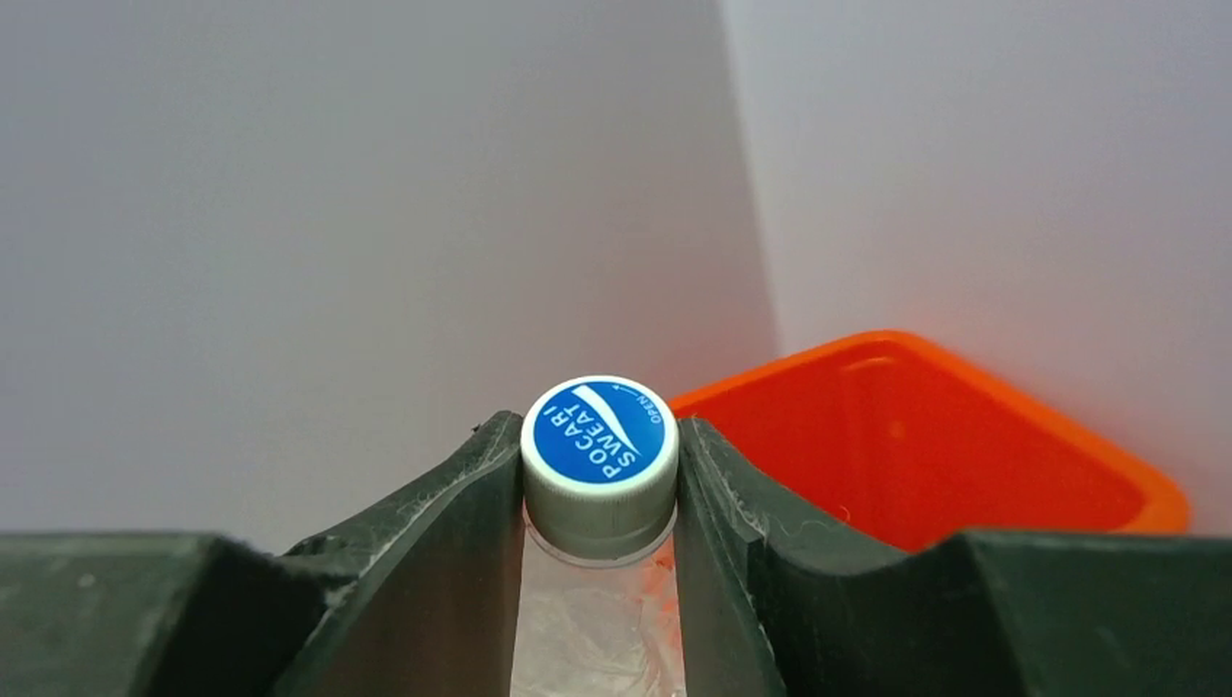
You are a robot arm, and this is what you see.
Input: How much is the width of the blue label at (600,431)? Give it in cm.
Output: 2.4 cm
